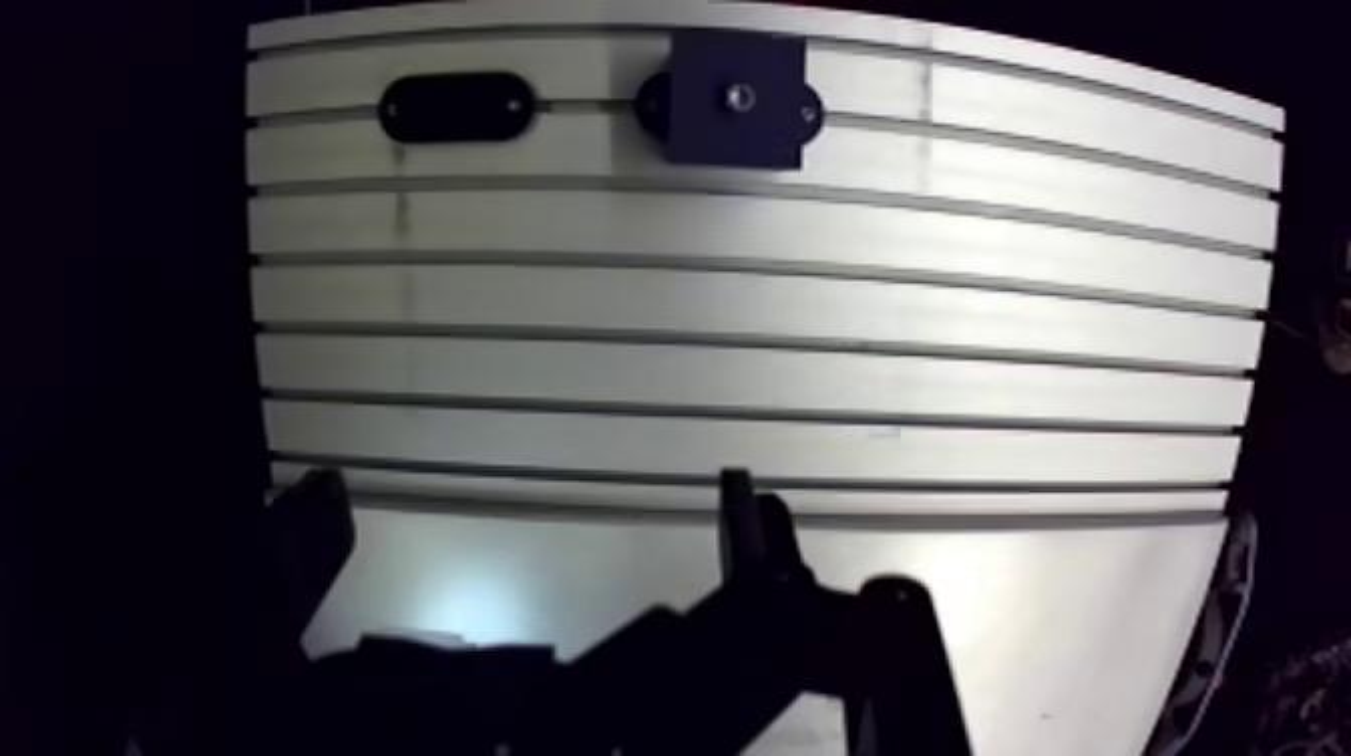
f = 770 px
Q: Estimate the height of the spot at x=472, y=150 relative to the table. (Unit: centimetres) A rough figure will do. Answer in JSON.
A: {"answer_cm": 0}
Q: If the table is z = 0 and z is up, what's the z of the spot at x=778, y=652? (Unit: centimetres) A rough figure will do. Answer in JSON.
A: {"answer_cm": 40}
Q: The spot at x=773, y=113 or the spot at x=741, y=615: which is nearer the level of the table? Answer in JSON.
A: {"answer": "spot at x=773, y=113"}
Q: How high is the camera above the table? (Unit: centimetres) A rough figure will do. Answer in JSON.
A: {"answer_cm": 50}
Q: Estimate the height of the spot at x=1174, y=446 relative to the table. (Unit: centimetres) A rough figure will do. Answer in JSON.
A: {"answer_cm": 0}
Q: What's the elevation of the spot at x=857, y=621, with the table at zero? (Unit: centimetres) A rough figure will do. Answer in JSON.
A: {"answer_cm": 40}
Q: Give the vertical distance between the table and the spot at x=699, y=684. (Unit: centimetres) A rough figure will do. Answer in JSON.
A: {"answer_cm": 42}
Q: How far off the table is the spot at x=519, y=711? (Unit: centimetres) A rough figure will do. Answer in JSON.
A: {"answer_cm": 43}
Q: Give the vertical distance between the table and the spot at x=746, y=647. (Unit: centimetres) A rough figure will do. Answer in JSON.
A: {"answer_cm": 41}
